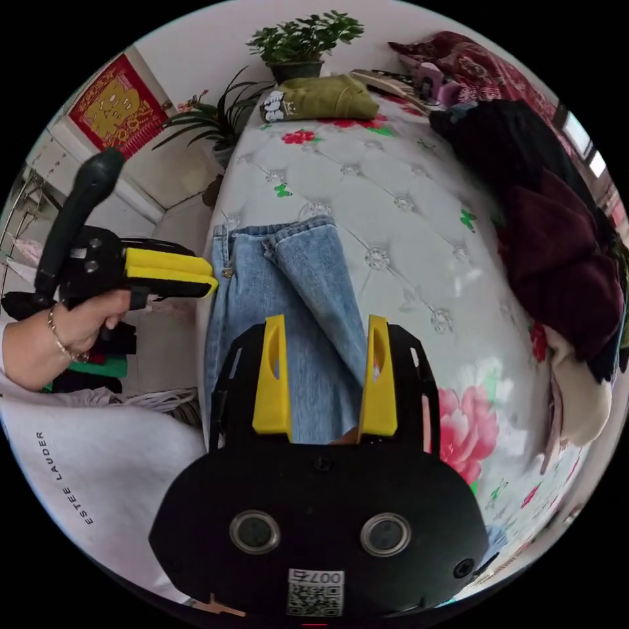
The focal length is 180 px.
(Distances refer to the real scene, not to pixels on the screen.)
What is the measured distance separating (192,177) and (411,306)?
2301 millimetres

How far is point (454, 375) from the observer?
0.717ft

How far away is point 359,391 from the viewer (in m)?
0.224

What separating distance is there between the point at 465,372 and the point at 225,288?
0.376 meters

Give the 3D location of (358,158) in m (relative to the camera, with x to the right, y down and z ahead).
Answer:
(0.094, -0.359, 0.304)

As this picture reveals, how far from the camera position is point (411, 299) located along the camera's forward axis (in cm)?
24.4

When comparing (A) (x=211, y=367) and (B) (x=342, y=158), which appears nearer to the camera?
(A) (x=211, y=367)

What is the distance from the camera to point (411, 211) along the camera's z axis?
0.270 m

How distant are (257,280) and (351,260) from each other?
14.1 centimetres

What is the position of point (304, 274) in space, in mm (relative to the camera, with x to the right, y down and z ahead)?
(-14, -62, 234)

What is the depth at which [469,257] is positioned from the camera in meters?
0.248

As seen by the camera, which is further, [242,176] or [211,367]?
[242,176]

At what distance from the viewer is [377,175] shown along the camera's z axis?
11.45 inches

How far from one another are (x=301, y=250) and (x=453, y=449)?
0.379 meters

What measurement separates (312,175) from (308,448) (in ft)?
1.357

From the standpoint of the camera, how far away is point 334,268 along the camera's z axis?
23.9 cm

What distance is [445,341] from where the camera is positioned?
22.9 cm

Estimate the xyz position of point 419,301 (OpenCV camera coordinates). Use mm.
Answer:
(152, -30, 243)

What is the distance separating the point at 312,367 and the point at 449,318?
21.6 cm

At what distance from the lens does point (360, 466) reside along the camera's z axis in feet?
0.142
